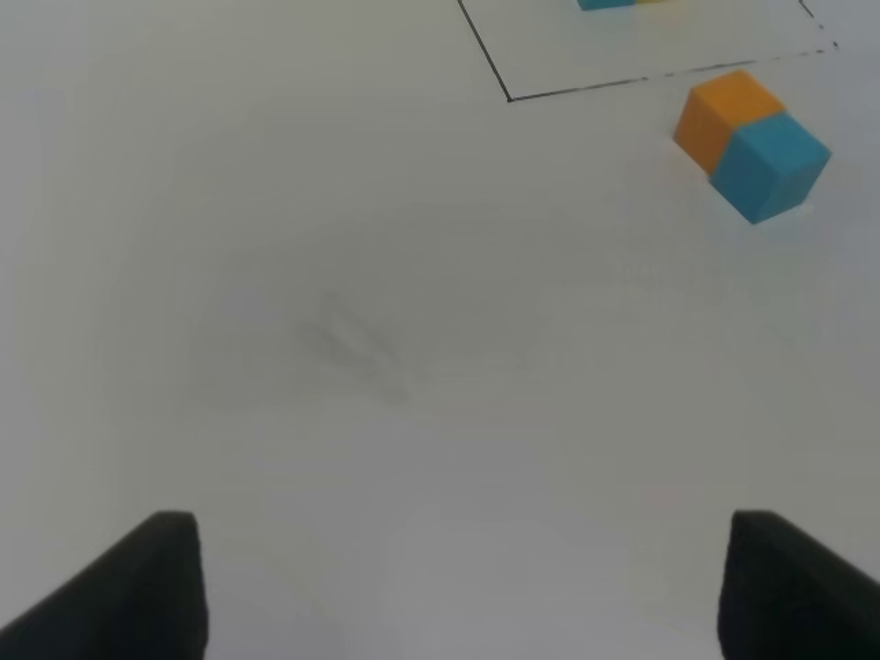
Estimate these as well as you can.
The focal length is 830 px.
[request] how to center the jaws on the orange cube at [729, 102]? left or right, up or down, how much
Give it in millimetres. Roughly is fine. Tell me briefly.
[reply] 158 mm to the right and 10 mm up.
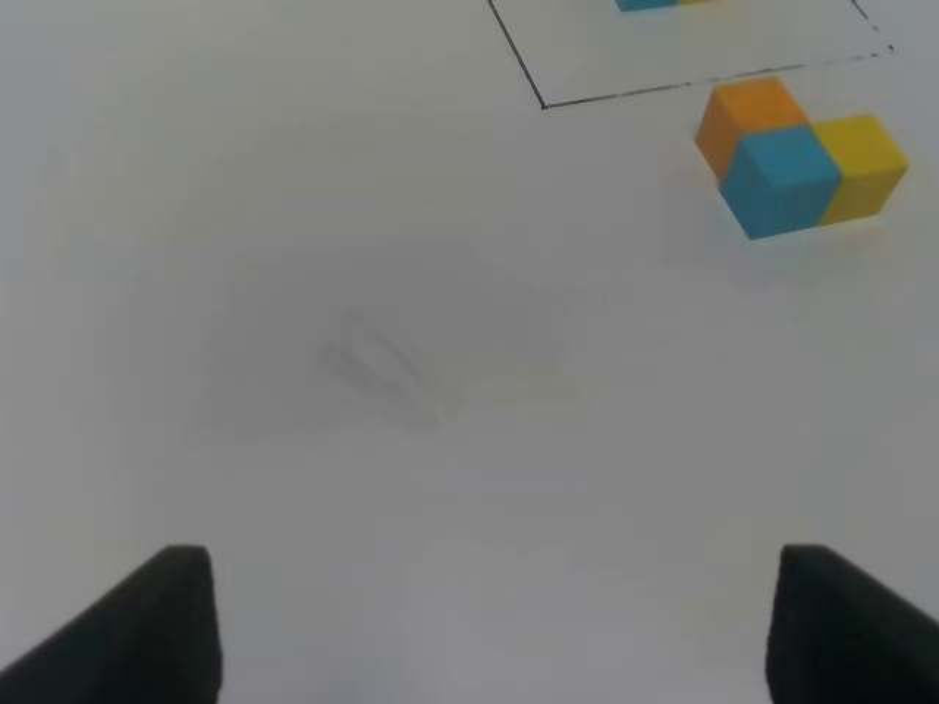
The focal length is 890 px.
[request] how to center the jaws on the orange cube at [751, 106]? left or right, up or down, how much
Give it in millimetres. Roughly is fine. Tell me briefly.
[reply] 144 mm to the right and 12 mm up.
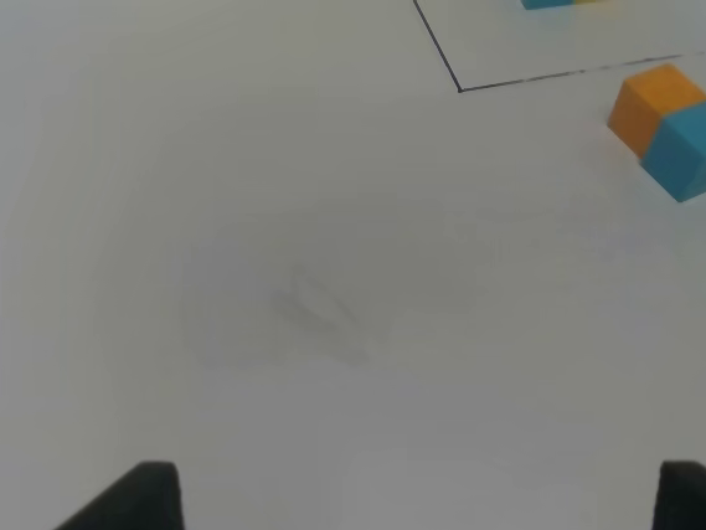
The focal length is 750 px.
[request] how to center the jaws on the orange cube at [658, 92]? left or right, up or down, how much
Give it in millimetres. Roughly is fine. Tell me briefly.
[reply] 158 mm to the right and 11 mm up.
